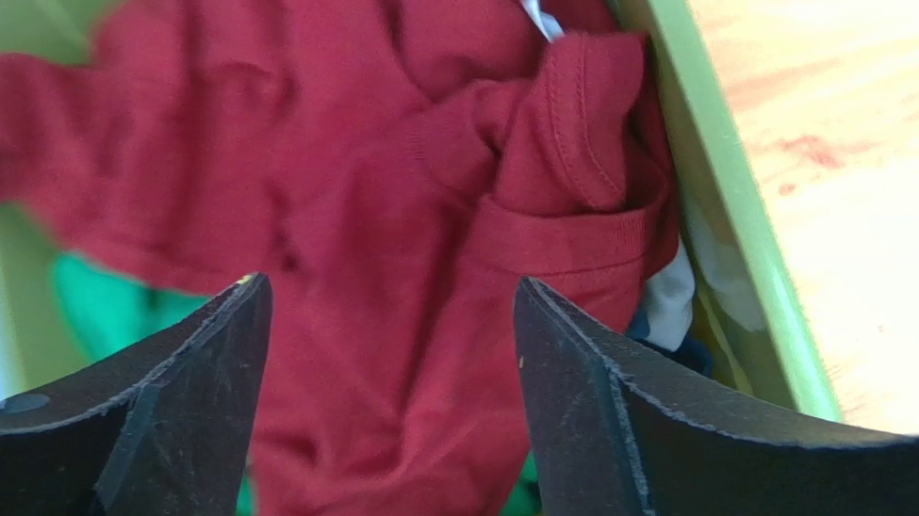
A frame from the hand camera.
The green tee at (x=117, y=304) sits 6.0 in from the gripper's fingertips.
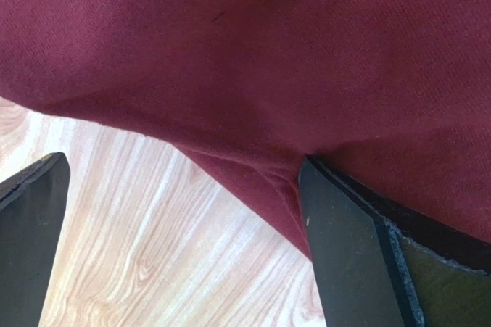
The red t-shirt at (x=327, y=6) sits 2.6 in from the gripper's fingertips.
